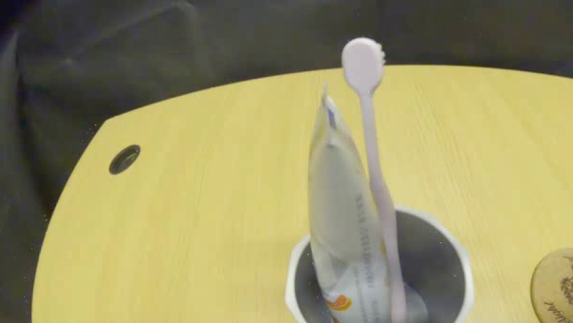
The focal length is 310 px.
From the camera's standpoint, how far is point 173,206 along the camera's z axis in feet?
1.04

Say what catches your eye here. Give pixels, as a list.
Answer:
- toothpaste tube (343, 232)
- white cup (438, 292)
- pale toothbrush (370, 146)
- wooden desk (182, 251)

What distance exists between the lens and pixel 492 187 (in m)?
0.22

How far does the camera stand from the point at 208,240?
266 mm

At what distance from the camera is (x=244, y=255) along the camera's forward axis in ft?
0.80

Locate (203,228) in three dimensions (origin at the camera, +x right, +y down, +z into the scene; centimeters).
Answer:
(-8.2, 6.7, 27.8)

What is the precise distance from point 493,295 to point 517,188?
0.399 feet

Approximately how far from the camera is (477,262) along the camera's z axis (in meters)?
0.18

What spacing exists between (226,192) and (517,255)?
27.5cm

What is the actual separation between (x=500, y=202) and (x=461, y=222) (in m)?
0.04

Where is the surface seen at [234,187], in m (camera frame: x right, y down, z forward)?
(-0.053, 0.028, 0.306)

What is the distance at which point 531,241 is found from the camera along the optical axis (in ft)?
0.57

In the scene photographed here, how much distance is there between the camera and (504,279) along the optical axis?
0.533 feet

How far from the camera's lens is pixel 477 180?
0.23 meters
